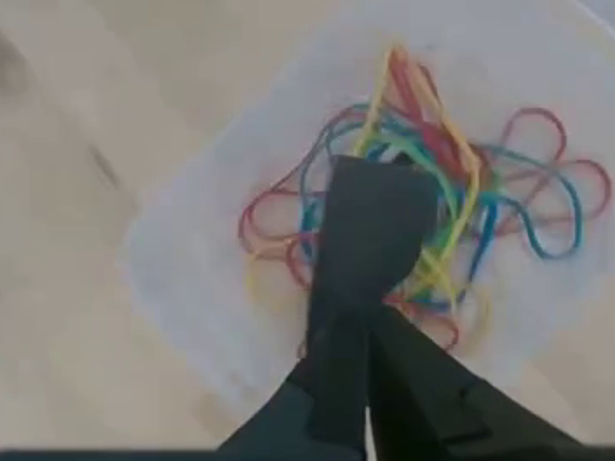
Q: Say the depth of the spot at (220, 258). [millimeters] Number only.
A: 280
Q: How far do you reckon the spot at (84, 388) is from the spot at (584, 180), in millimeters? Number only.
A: 263
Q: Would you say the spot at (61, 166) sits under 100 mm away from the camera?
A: no
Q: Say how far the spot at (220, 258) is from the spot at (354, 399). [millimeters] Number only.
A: 214
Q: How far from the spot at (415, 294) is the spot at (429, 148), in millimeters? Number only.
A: 69
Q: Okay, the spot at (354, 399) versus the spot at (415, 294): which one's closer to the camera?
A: spot at (354, 399)
